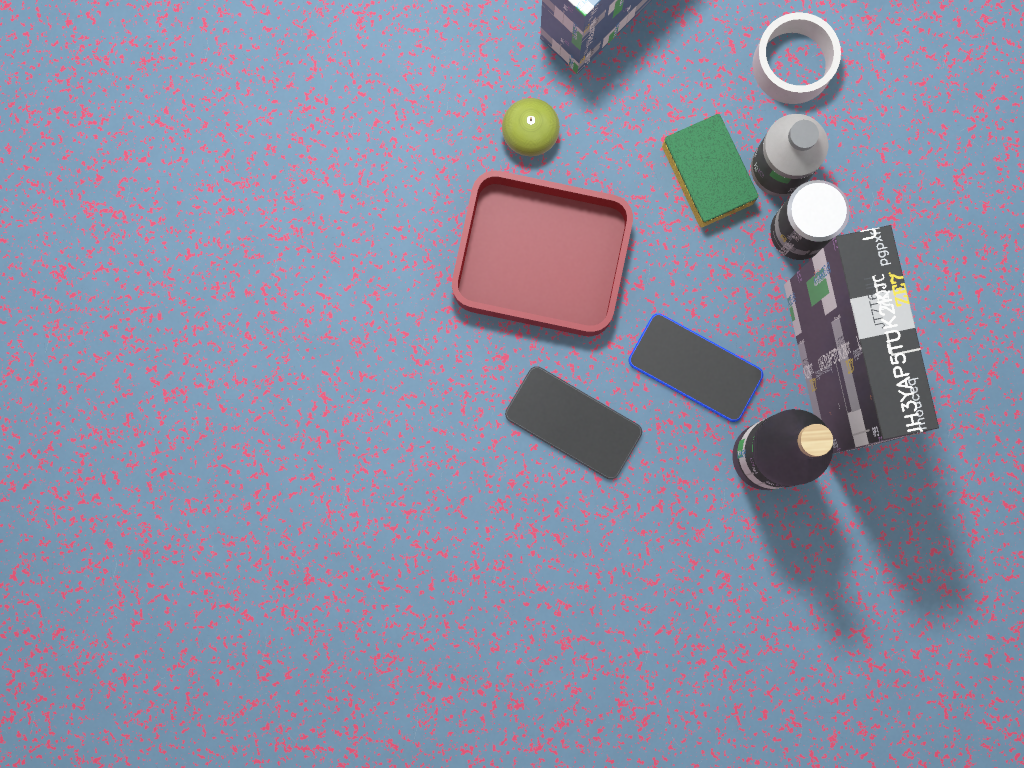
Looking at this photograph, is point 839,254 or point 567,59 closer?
point 839,254

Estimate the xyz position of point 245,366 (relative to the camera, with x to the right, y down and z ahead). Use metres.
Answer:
(-0.300, -0.020, 1.793)

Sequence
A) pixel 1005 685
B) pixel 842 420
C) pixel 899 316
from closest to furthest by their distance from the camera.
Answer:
pixel 899 316, pixel 842 420, pixel 1005 685

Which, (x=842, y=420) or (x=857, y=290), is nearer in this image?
(x=857, y=290)

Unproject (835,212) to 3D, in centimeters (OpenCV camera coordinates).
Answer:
(34.2, -18.1, 168.4)

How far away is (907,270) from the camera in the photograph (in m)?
1.80

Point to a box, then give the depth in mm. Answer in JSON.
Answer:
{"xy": [860, 342], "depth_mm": 1500}

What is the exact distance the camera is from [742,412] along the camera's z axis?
1.78 metres

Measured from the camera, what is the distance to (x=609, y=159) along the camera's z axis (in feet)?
5.95

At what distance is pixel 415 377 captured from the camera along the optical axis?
5.877 ft

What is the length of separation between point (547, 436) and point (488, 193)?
0.28m

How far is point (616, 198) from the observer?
1.77m

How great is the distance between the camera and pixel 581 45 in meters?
1.72

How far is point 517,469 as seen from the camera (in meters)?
1.78

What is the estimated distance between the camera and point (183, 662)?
1762 millimetres

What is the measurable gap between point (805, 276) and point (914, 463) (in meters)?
0.27

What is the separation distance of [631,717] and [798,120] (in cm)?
67.2

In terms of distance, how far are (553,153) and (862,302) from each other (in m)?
0.46
